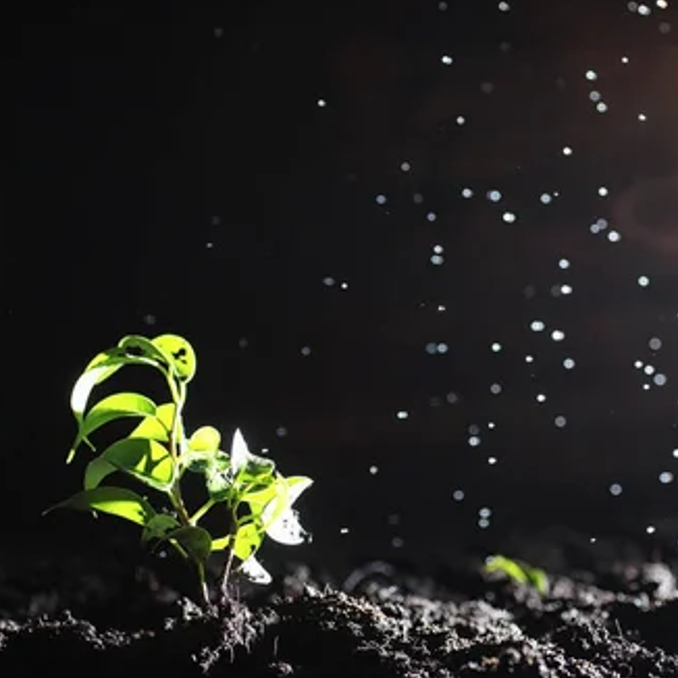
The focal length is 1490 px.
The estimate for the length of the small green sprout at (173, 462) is 0.100 metres.
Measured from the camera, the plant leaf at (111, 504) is 0.529 metres away.
